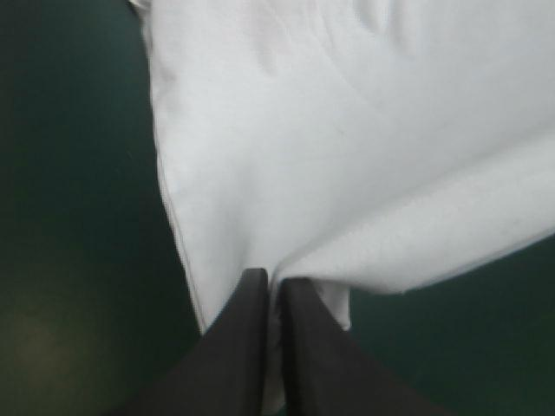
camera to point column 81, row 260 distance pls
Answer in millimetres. 258 mm.
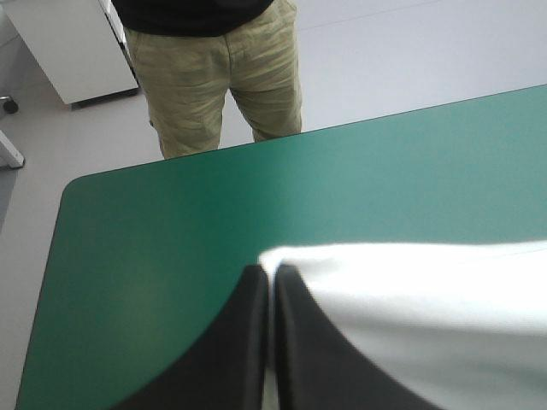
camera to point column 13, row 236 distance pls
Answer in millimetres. 1686 mm.
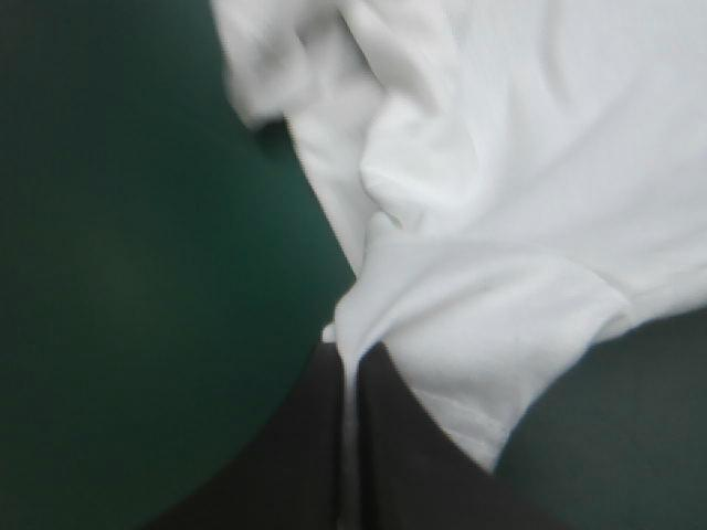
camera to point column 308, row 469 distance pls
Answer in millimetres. 71 mm.
